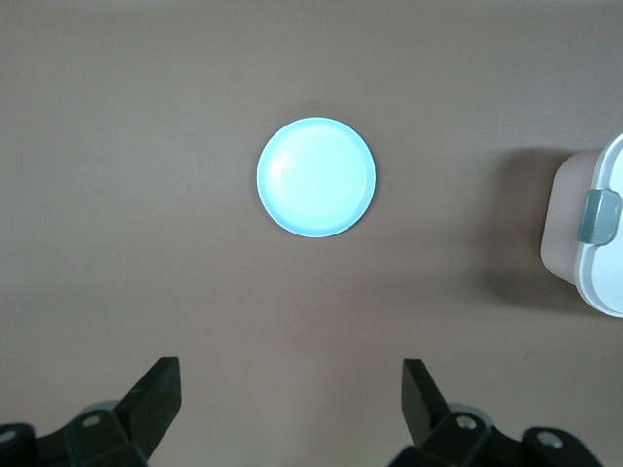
Could you estimate how far the point at (263, 158) is from the camera? 59.2 centimetres
What's the depth of the point at (341, 119) in this frame? 59.5 centimetres
Distance of the point at (19, 100) from the lens? 61.3 centimetres
Find the depth of the point at (105, 323). 65.3 centimetres
What's the distance from my viewpoint to the point at (390, 106)? 58.9 centimetres
distance camera the point at (254, 191) 61.4 centimetres
Please compute the straight-line distance between the point at (263, 158) and the point at (254, 191). 5.7 centimetres
